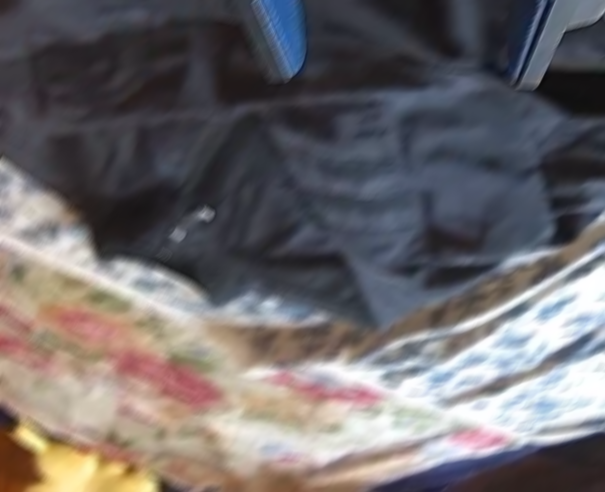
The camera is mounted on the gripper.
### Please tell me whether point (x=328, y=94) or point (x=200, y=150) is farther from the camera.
point (x=200, y=150)

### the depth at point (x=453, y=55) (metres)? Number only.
0.282

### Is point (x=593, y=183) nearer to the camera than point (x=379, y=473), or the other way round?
point (x=593, y=183)

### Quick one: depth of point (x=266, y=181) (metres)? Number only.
0.468

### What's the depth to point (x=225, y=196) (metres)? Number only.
0.496

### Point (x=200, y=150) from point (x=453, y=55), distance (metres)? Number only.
0.244

